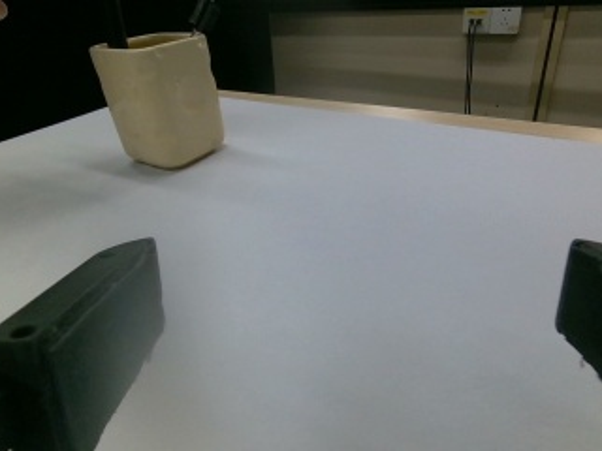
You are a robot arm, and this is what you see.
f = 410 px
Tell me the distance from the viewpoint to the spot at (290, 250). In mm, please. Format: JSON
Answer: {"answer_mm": 261}
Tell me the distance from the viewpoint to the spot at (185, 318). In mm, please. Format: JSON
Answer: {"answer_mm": 222}
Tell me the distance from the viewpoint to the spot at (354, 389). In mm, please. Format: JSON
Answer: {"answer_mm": 173}
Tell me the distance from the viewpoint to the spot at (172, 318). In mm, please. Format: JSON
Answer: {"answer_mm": 223}
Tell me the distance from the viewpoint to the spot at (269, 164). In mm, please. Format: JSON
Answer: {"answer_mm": 380}
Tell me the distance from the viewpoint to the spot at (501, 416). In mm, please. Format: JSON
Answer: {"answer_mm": 154}
